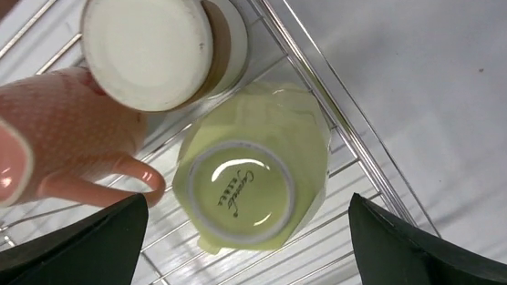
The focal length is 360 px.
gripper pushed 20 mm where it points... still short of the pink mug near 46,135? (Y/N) Y.
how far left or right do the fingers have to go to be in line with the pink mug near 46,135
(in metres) 0.104 m left.
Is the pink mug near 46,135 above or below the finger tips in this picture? Above.
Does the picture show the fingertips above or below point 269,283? Above.
